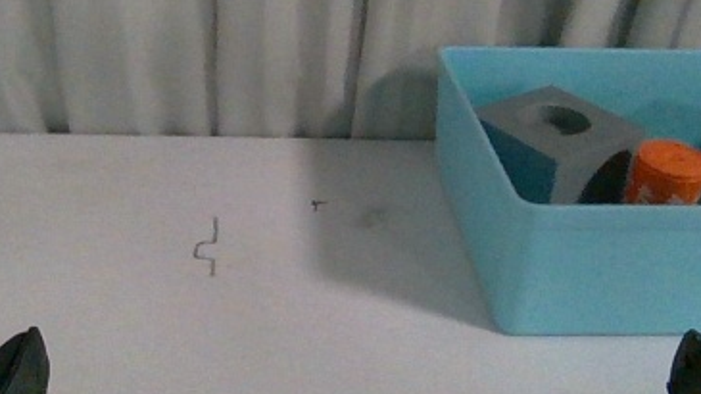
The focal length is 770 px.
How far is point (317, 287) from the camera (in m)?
0.522
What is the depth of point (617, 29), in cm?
64.6
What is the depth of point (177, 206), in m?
0.600
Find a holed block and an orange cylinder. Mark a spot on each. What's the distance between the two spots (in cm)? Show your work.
Holed block: at (565, 148), depth ≈ 51.0 cm
Orange cylinder: at (671, 172), depth ≈ 48.7 cm
Difference across the image ≈ 6.1 cm
Depth difference = 51.0 - 48.7 = 2.3 cm
Distance = √(difference across the image² + depth difference²) = √(6.1² + 2.3²) = 6.5 cm
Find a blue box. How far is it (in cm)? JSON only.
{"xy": [561, 268], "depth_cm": 44.5}
